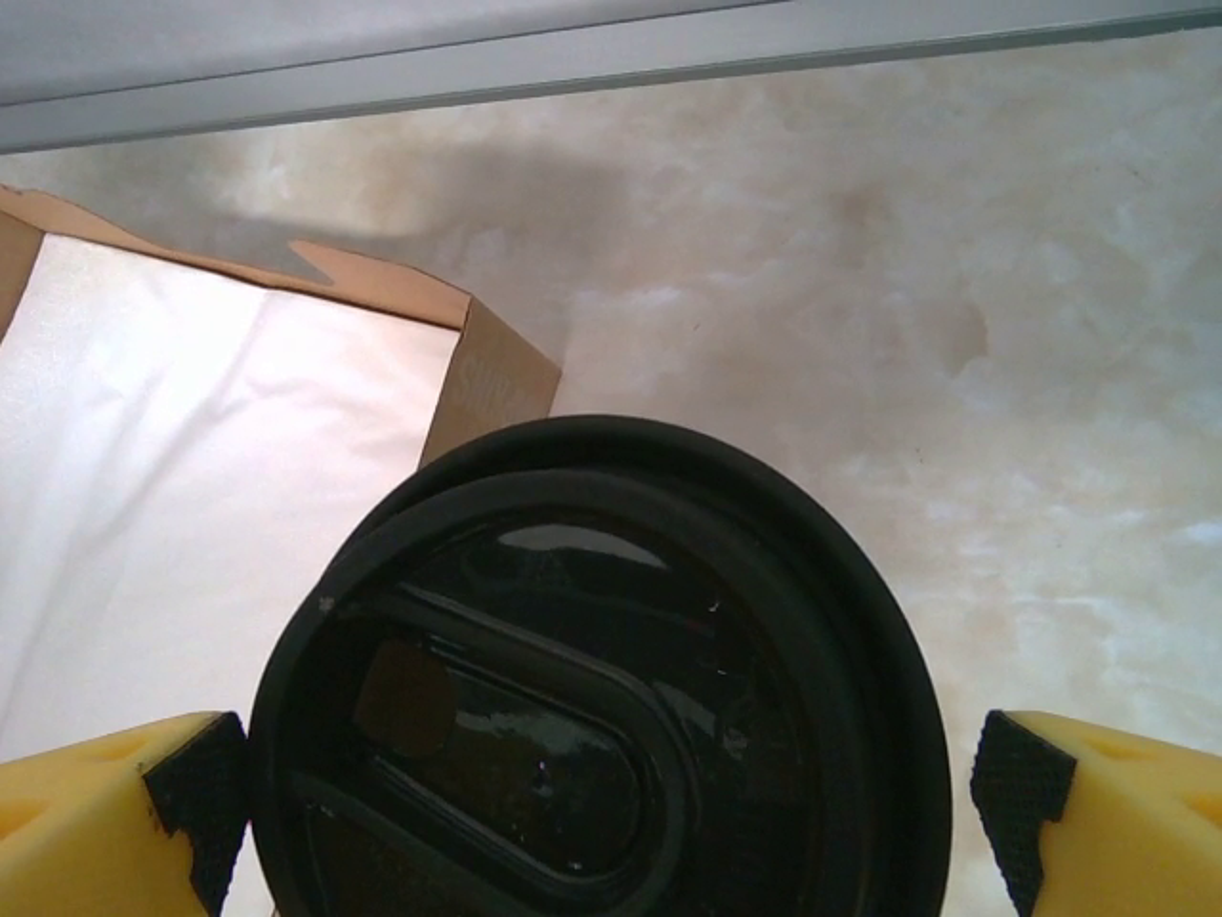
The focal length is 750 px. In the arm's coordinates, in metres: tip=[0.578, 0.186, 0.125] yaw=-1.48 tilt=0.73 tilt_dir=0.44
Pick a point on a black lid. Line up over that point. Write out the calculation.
Black lid: pixel (596, 677)
Where the gripper would land: (616, 750)
Offset right in the image ≈ 0.002 m
Offset up in the image ≈ 0.010 m
Image right, in the arm's axes = (cos(yaw), sin(yaw)) = (cos(-1.48), sin(-1.48)) = (0.091, -0.996)
Image up, in the arm's axes = (-sin(yaw), cos(yaw)) = (0.996, 0.091)
Move = offset right × image right + offset up × image up = 0.002 × (0.091, -0.996) + 0.010 × (0.996, 0.091) = (0.010, -0.001) m
New position = tip + move = (0.578, 0.186) + (0.010, -0.001) = (0.588, 0.185) m
Distance to move = √(0.010² + (-0.001)²) = 0.010 m
Lined up already (within 0.02 m)? 0.010 < 0.02, so yes
